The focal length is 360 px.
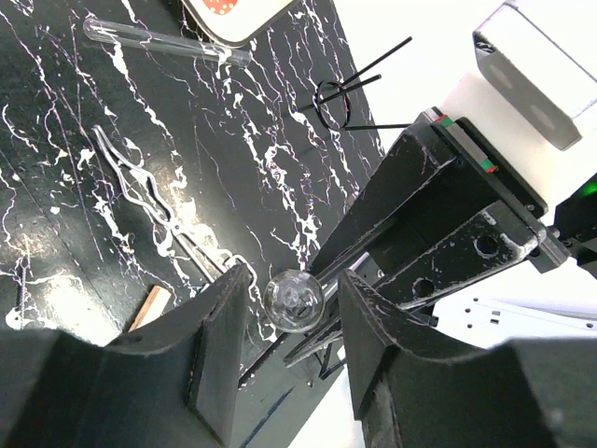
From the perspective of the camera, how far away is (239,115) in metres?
0.441

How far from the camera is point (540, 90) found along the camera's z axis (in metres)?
0.094

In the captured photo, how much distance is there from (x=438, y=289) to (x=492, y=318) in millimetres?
321

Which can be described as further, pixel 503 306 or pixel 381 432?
pixel 503 306

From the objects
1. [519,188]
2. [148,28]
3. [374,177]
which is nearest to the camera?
[519,188]

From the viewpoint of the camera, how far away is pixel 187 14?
399mm

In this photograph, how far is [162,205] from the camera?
36.8cm

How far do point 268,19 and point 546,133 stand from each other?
431mm

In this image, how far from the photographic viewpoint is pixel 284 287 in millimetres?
174

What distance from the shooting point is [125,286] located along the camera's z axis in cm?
34.1

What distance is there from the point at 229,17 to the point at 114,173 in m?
0.237

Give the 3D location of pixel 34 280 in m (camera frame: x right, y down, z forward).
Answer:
(-0.216, 0.043, 0.292)

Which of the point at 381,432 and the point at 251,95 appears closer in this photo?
the point at 381,432

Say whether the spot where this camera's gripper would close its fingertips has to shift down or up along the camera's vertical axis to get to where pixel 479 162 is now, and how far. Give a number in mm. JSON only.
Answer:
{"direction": "up", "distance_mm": 44}

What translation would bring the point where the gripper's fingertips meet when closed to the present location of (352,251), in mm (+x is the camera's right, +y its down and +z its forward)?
(26, -8, 19)

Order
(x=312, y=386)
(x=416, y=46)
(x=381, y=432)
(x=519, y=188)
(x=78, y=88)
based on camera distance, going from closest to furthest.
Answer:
(x=381, y=432)
(x=519, y=188)
(x=78, y=88)
(x=312, y=386)
(x=416, y=46)

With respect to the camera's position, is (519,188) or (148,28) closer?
(519,188)

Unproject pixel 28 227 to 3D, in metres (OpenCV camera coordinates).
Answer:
(-0.220, 0.000, 0.291)

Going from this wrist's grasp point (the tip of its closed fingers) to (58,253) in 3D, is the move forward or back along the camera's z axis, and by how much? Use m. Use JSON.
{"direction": "forward", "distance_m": 0.155}

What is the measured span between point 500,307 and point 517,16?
397mm

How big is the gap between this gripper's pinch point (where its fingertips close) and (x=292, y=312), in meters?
0.028

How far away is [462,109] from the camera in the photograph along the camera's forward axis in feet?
0.474

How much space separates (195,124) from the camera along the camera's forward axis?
1.312 ft

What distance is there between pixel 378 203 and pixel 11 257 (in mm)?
290

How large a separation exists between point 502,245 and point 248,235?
34.3cm

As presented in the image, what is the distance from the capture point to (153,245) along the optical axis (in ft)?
1.186

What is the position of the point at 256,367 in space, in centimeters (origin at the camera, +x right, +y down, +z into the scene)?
(-5.3, 17.0, 44.1)
